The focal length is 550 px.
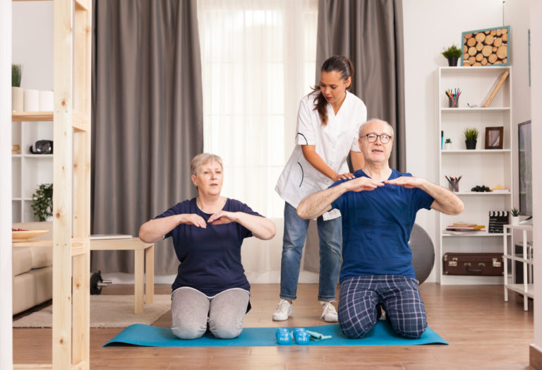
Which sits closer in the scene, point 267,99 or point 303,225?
point 303,225

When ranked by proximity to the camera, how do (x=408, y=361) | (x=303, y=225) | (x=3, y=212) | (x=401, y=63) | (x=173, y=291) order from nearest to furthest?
(x=3, y=212)
(x=408, y=361)
(x=173, y=291)
(x=303, y=225)
(x=401, y=63)

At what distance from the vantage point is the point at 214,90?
486cm

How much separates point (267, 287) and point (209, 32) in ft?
7.46

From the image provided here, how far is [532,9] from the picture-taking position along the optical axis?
221 cm

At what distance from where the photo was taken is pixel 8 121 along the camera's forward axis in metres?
1.50

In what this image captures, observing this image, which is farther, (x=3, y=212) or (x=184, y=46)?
(x=184, y=46)

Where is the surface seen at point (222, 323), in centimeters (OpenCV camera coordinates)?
(-23, 67, 264)

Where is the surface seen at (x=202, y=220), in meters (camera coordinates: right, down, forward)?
(-0.32, 0.17, 2.54)

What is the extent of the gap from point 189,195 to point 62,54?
9.80 ft

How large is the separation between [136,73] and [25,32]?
1222 millimetres

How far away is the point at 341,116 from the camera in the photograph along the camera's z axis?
323cm

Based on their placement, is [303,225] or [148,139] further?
[148,139]

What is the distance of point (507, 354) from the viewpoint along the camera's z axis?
7.86 ft

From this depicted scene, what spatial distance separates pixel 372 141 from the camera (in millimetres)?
2549

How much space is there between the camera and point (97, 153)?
473 centimetres

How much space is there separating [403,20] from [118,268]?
3281mm

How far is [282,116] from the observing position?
15.9 ft

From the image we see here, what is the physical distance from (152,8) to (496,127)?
10.2 feet

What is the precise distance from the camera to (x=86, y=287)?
75.2 inches

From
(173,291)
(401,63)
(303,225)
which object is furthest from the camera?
(401,63)

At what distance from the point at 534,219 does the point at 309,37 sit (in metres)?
3.11

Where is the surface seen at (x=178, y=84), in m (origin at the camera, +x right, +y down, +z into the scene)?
(-0.79, -0.86, 4.70)
